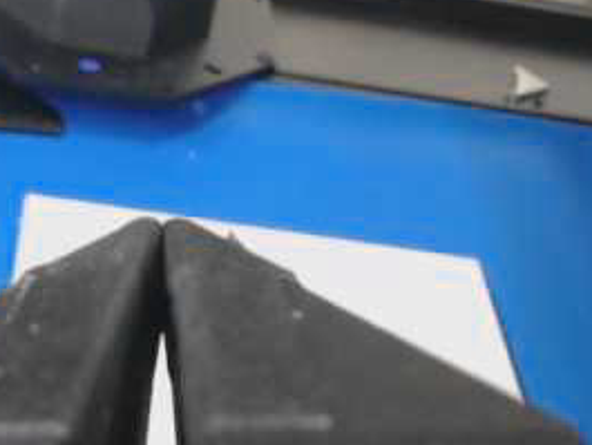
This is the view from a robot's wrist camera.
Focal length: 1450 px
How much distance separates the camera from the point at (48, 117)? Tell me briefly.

Close to 28 in.

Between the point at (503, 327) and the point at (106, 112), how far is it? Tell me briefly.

Just about 9 in.

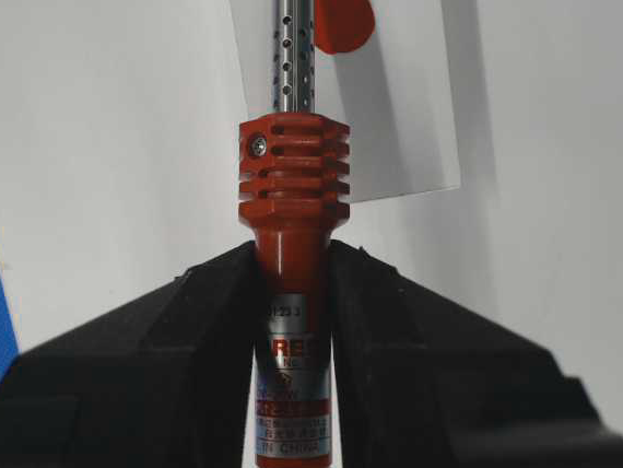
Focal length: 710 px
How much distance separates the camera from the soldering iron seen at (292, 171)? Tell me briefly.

Close to 6 in.

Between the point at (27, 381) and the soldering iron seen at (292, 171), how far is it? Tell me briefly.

Just about 3 in.

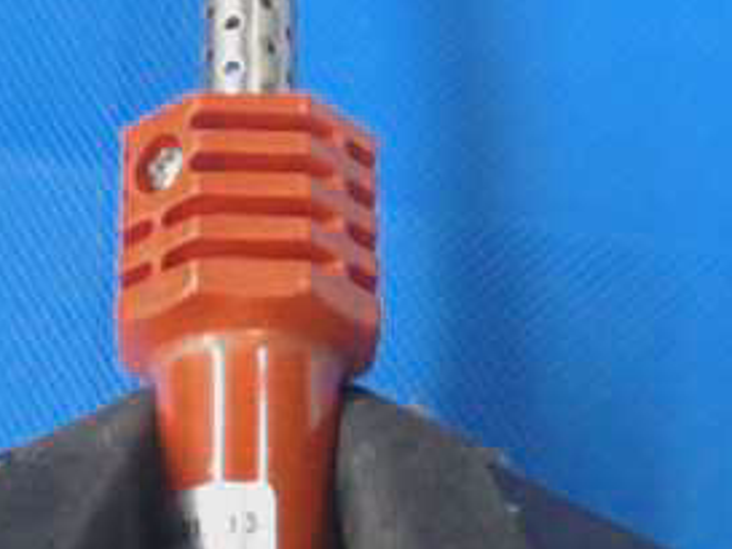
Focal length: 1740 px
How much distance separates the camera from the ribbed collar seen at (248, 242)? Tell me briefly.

Close to 6 in.

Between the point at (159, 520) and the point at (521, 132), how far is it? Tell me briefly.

Just about 3 in.

